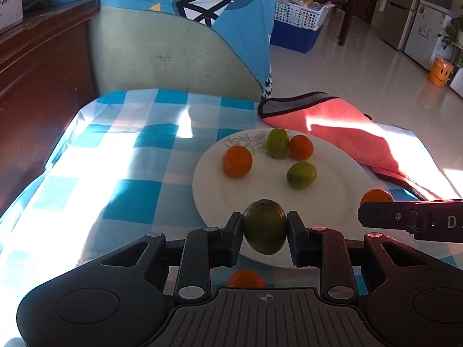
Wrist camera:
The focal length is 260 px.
A list sorted from nearest to farthest from the camera puts the green fruit at <263, 223> before the orange at <236, 158>. Is that order wrong or correct? correct
If the white plate at <330, 203> were shoved to the left across the picture, would it head toward the middle or the edge? the middle
